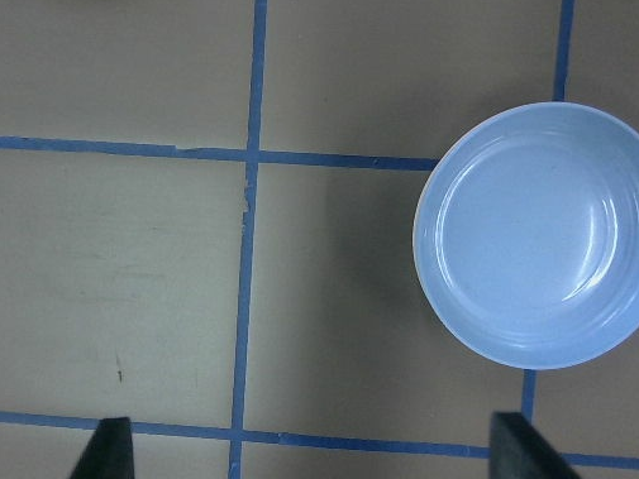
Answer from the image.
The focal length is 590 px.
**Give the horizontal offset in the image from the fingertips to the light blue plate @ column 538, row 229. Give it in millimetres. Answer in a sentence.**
Taken left-right from the claw, the light blue plate @ column 538, row 229 is located 208 mm right.

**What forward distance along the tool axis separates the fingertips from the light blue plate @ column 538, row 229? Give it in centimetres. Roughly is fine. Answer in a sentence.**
Projected onto the approach axis, the distance from the fingertips to the light blue plate @ column 538, row 229 comes to 32 cm.

